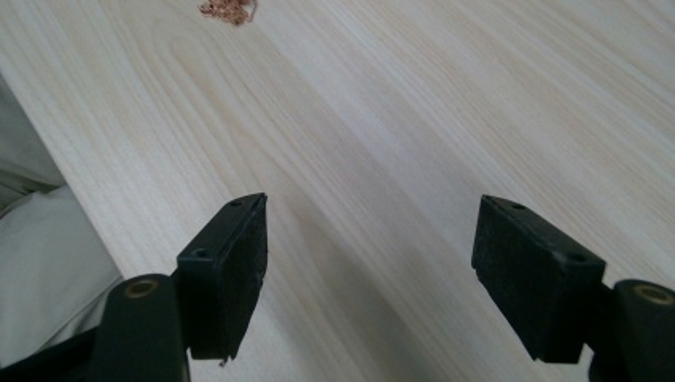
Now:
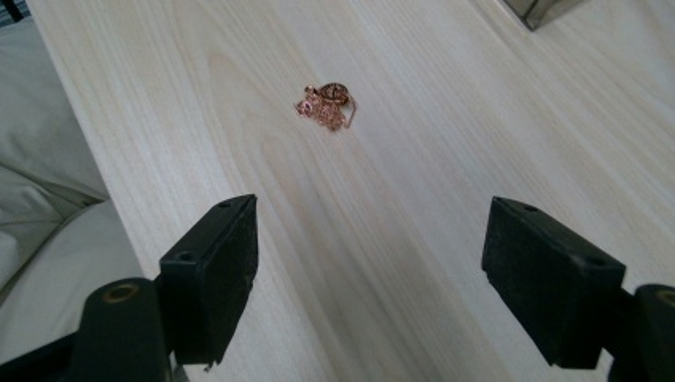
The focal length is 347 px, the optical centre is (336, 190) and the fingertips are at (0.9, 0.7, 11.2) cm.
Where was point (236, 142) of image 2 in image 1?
[145, 45]
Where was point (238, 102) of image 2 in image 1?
[144, 11]
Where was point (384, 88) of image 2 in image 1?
out of view
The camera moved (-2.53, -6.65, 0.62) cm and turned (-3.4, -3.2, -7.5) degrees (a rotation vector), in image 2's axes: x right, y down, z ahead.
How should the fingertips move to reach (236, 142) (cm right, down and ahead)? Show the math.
In image 1: (145, 45)
Lens distortion: small
Without the rotation = (145, 45) rotated by (3.4, 3.2, 7.5) degrees = (186, 2)
Shift in y = 2 - 142 = -140 px
Pixels from centre = 2 - 190 = -188 px
Depth = (focal length * move down - pixels from centre * move ahead) / shift = (347 * (-6.65) - (-188) * 0.62) / (-140) = (-2307.55 - (-116.56)) / (-140) = -2190.99 / (-140) = 15.6 cm
Right of the camera = (x - centre x) * depth / focal length = (236 - 336) * 15.6 / 347 = -4.5 cm
Down from the camera = (y - centre y) * depth / focal length = (142 - 190) * 15.6 / 347 = -2.2 cm
From the fingertips = (right, down, depth) - fingertips = (-4.5, -2.2, 15.6) - (0.9, 0.7, 11.2) = (-5.4, -2.9, 4.4) cm
Would closing now pinch that exact spot? no
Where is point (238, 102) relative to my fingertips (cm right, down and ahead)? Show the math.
In image 1: (144, 11)
Lens distortion: small
Without the rotation = (144, 11) rotated by (3.4, 3.2, 7.5) degrees = (189, -33)
Shift in y = -33 - 102 = -135 px
Pixels from centre = -33 - 190 = -223 px
Depth = (focal length * move down - pixels from centre * move ahead) / shift = (347 * (-6.65) - (-223) * 0.62) / (-135) = (-2307.55 - (-138.26)) / (-135) = -2169.29 / (-135) = 16.1 cm
Right of the camera = (x - centre x) * depth / focal length = (238 - 336) * 16.1 / 347 = -4.5 cm
Down from the camera = (y - centre y) * depth / focal length = (102 - 190) * 16.1 / 347 = -4.1 cm
From the fingertips = (right, down, depth) - fingertips = (-4.5, -4.1, 16.1) - (0.9, 0.7, 11.2) = (-5.4, -4.8, 4.9) cm
Would closing now pinch that exact spot? no
